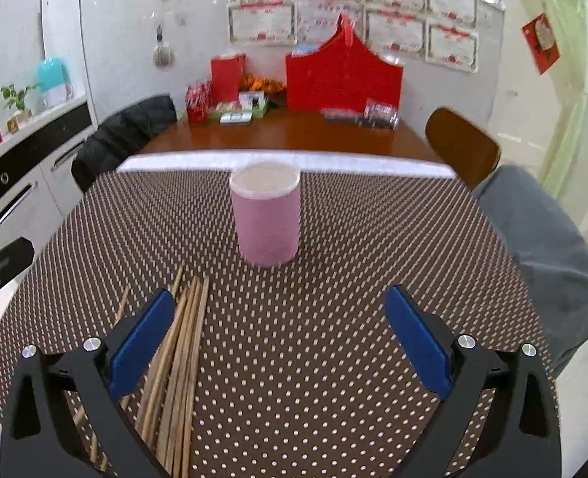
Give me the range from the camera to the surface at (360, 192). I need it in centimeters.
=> 45.9 cm
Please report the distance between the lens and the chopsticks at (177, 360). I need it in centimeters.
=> 22.9 cm
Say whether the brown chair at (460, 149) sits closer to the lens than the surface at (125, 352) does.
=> no
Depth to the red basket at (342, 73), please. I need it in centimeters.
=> 72.6 cm
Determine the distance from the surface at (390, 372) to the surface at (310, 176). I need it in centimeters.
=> 37.6 cm
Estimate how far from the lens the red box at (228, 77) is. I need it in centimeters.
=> 80.3 cm
